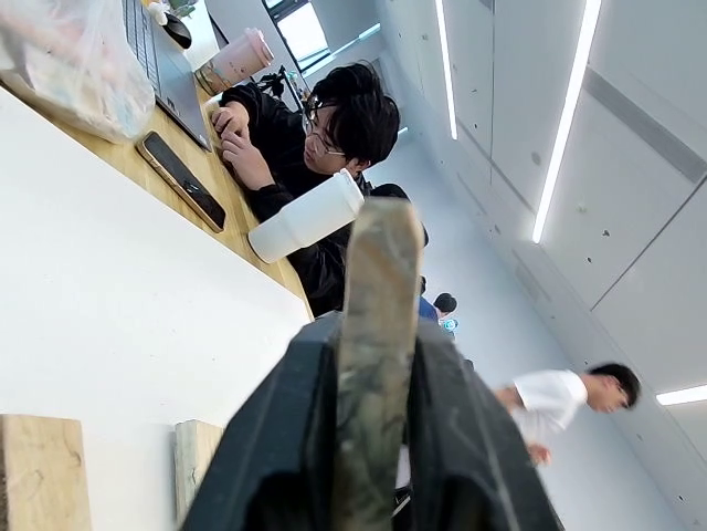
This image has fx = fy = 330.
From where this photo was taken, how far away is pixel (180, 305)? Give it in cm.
About 33.4 centimeters
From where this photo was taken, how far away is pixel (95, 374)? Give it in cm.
About 22.4 centimeters
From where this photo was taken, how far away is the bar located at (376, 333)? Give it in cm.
About 6.4 centimeters
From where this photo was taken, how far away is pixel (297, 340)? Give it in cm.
About 7.6 centimeters
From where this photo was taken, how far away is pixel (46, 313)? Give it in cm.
About 21.3 centimeters
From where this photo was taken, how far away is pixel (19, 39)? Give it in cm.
About 27.1 centimeters
